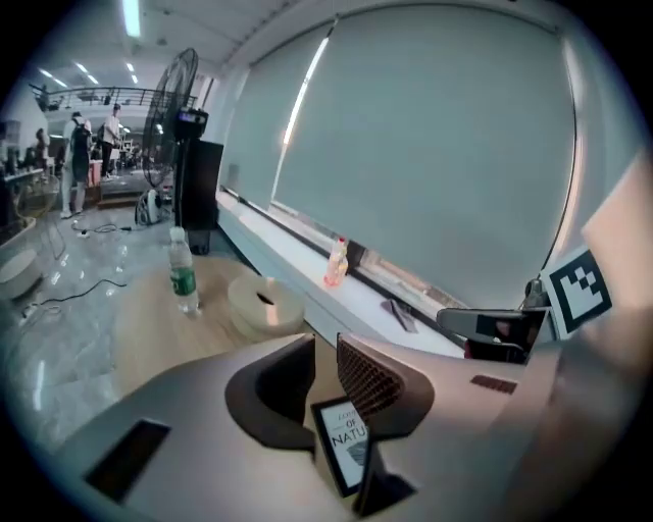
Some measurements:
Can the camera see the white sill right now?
Yep

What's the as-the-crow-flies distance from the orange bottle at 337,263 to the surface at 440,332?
Roughly 31 inches

